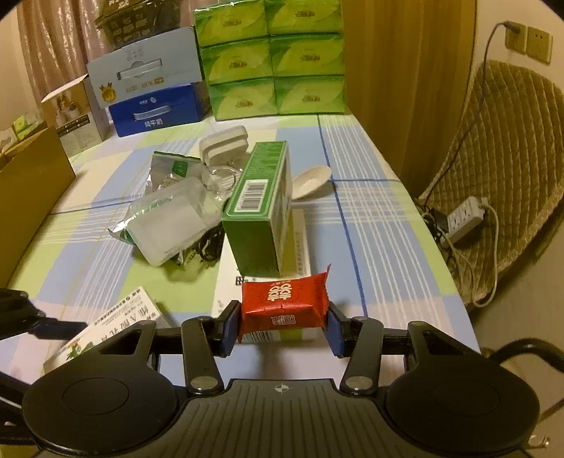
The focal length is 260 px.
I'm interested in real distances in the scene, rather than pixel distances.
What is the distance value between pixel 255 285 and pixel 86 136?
0.653 metres

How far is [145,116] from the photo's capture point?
0.481 m

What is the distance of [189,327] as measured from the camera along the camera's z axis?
8.8 cm

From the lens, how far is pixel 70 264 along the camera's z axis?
0.254 metres

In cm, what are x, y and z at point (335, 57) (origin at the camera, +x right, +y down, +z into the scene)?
(9.9, -33.2, 37.8)

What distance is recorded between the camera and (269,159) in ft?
0.681

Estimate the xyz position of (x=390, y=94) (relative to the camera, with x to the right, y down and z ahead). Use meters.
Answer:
(0.318, -0.431, 0.628)

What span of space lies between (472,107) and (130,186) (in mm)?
836

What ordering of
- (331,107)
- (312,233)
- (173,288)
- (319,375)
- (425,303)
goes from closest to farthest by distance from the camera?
(319,375), (425,303), (173,288), (312,233), (331,107)

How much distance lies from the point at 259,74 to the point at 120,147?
331mm

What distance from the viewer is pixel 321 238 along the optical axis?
253 mm

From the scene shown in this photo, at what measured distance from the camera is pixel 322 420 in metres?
0.046

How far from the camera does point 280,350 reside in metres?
0.179

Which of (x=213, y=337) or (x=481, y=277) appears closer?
(x=213, y=337)

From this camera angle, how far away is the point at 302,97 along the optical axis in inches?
17.44

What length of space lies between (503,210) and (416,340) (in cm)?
64.1

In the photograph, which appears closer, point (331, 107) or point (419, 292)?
point (419, 292)

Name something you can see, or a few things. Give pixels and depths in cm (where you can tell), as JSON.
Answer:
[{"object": "white spoon", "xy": [310, 180], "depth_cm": 29.8}, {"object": "long white box", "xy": [227, 283], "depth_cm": 19.4}, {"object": "cardboard box", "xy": [32, 187]}, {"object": "red candy packet", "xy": [286, 305], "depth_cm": 12.6}, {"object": "green medicine box", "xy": [263, 208], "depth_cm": 16.3}]
